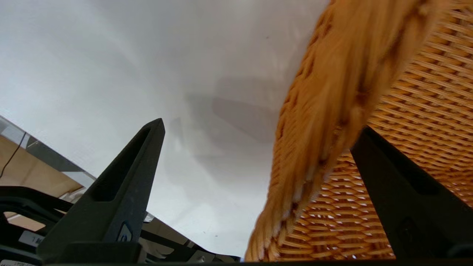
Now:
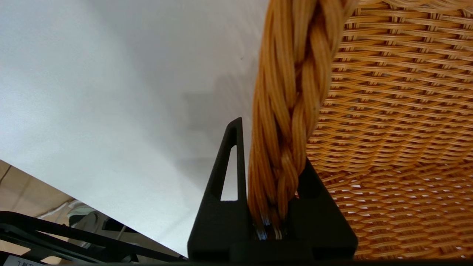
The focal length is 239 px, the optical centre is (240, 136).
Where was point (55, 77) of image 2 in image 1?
[81, 46]
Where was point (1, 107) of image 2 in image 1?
[26, 75]
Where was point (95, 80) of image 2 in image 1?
[120, 51]
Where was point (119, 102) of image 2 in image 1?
[141, 75]
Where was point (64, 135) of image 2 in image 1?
[85, 107]
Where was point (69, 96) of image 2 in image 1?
[93, 66]
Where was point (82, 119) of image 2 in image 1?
[103, 91]
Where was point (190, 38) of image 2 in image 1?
[216, 12]
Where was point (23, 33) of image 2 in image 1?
out of view
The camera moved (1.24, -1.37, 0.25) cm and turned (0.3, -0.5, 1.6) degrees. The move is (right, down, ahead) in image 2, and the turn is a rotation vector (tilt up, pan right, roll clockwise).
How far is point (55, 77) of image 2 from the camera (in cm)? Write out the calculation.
In image 1: (81, 46)
Lens distortion: small
Without the rotation = (81, 46) rotated by (-0.3, 0.5, -1.6) degrees = (82, 52)
Disparity in x = 82 - 55 = 27 px
Pixels from centre = 82 - 240 = -158 px
Depth = (focal length * move right - pixels from centre * move ahead) / disparity = (239 * 1.24 - (-158) * 0.25) / 27 = (296.36 - (-39.5)) / 27 = 335.86 / 27 = 12.4 cm
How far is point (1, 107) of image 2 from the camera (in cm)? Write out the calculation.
In image 1: (26, 75)
Lens distortion: small
Without the rotation = (26, 75) rotated by (-0.3, 0.5, -1.6) degrees = (28, 83)
Disparity in x = 28 - 1 = 27 px
Pixels from centre = 28 - 240 = -212 px
Depth = (focal length * move right - pixels from centre * move ahead) / disparity = (239 * 1.24 - (-212) * 0.25) / 27 = (296.36 - (-53)) / 27 = 349.36 / 27 = 12.9 cm
